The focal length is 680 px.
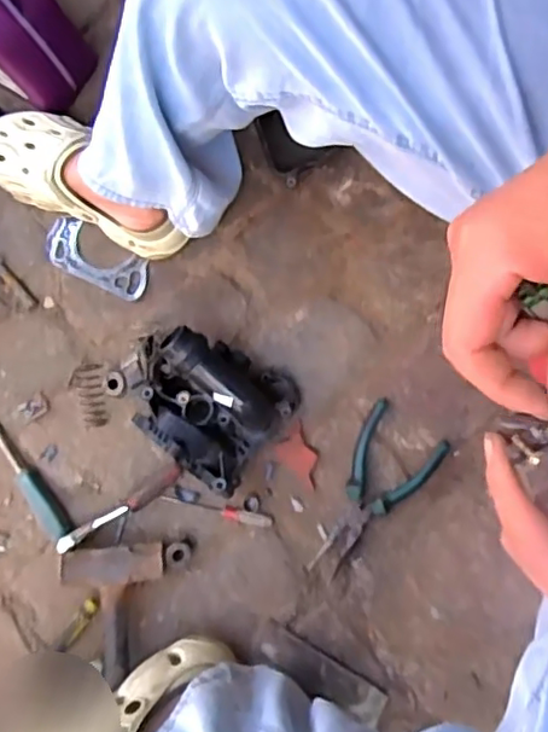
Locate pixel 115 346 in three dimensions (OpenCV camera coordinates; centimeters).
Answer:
(-17.8, -2.8, 79.2)

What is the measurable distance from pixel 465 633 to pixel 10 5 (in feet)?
2.52

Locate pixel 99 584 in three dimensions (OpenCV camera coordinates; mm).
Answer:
(-171, 207, 739)

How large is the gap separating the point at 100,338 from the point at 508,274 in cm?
61.0

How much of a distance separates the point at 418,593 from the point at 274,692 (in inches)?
7.24

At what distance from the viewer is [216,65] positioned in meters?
0.43

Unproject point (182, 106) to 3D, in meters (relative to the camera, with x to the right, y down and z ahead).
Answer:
(-0.067, -0.191, 0.480)

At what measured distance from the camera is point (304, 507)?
0.77 metres

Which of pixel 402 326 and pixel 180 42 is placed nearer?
pixel 180 42

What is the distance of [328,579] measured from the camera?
0.77 m

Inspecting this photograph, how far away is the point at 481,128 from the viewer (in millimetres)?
386

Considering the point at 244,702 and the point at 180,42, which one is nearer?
the point at 180,42

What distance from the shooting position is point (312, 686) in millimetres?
738

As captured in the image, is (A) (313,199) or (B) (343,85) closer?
(B) (343,85)

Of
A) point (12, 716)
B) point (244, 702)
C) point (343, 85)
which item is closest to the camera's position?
point (343, 85)

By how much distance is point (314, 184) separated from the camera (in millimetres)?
768

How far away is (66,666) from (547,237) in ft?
2.27

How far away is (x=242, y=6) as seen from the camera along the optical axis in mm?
363

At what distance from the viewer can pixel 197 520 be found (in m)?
0.77

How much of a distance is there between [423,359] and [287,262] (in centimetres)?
18.5

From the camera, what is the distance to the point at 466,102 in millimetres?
377

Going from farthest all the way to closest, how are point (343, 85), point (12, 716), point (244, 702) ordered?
1. point (12, 716)
2. point (244, 702)
3. point (343, 85)

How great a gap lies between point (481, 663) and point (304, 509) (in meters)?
0.22
